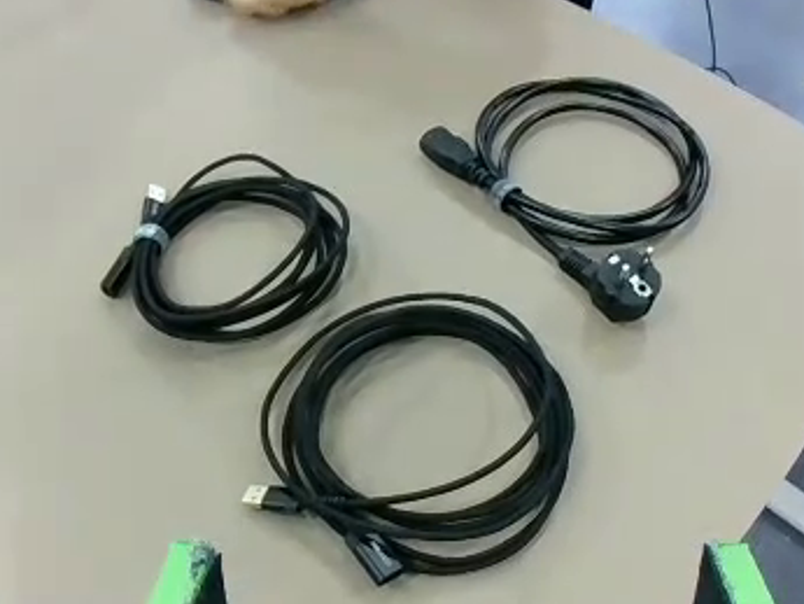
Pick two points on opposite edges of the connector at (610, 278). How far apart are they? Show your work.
True span ≈ 3.7 cm
Edges: (610, 256), (612, 321)
Span in the image = √((612 - 610)² + (321 - 256)²) = 65 px
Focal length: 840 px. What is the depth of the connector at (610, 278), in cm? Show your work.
Distance from the camera = focal length × true span / span in the image = 840 × 3.7 / 65 = 47.8 cm
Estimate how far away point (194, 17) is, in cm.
65.5
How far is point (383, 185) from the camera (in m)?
0.54
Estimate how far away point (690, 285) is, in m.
0.49
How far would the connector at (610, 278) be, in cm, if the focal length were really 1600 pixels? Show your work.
Distance from the camera = focal length × true span / span in the image = 1600 × 3.7 / 65 = 91.1 cm
